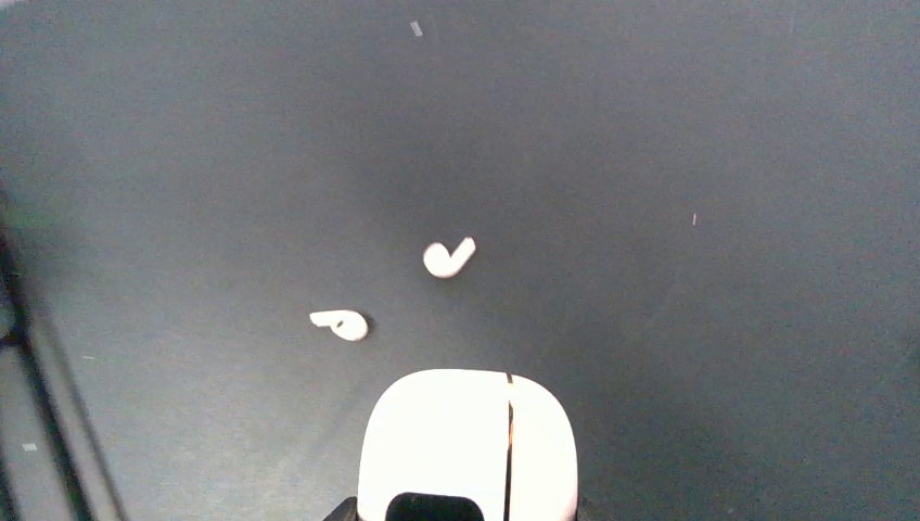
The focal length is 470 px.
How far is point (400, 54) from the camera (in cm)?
35.2
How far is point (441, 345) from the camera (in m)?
0.251
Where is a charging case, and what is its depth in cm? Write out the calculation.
Position in the image: (468, 450)
Endpoints: (363, 445), (574, 445)
Span in pixels = 574 - 363 = 211 px
Real span ~ 4.2 cm
Distance from the camera = focal length * real span / span in pixels = 470 * 4.2 / 211 = 9.4 cm
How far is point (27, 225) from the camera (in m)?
0.301
